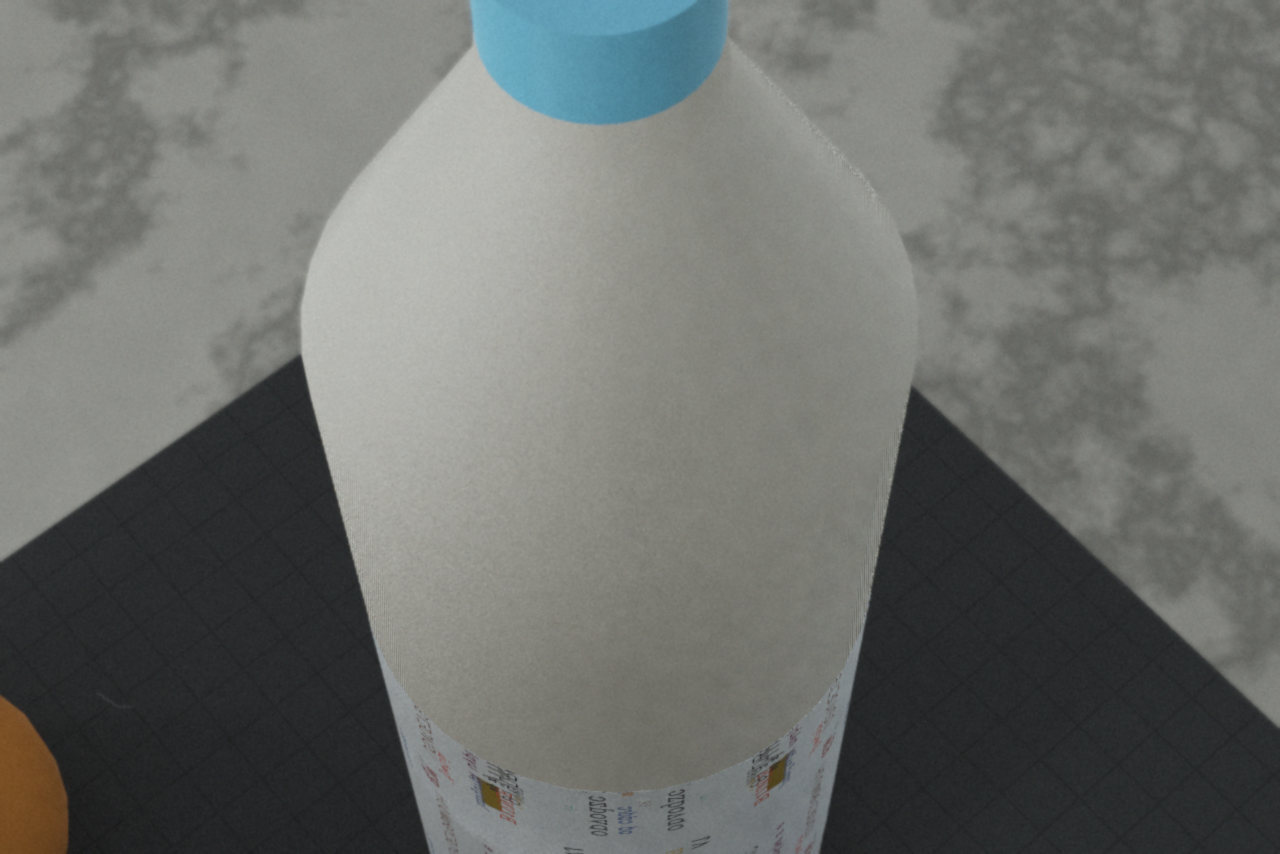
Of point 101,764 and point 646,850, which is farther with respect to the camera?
point 101,764

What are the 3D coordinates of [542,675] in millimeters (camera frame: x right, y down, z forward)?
(-14, 36, 327)

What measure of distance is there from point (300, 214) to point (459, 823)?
1186 mm

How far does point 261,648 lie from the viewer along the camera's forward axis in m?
0.55

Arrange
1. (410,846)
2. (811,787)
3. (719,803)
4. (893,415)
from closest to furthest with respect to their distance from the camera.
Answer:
(893,415) → (719,803) → (811,787) → (410,846)

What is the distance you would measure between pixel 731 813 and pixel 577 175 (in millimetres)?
157

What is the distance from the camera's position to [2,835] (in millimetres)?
468

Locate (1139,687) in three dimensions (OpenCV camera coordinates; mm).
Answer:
(120, 63, 541)

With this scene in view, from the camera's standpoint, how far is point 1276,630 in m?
1.40

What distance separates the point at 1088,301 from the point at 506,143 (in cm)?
129.4

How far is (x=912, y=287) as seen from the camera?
12.61 inches

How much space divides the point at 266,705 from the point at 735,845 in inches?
6.82

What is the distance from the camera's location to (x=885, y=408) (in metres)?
0.31

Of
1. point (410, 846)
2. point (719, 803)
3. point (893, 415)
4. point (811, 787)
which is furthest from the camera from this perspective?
point (410, 846)

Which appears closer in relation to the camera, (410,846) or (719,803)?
(719,803)

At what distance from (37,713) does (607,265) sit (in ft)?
1.03

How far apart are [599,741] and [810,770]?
2.69 inches

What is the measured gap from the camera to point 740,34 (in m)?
1.64

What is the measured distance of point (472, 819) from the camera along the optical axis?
0.40 metres

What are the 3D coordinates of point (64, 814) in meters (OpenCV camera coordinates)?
(-0.126, 0.085, 0.493)

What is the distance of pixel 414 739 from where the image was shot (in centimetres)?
39.6

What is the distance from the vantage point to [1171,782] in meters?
0.53
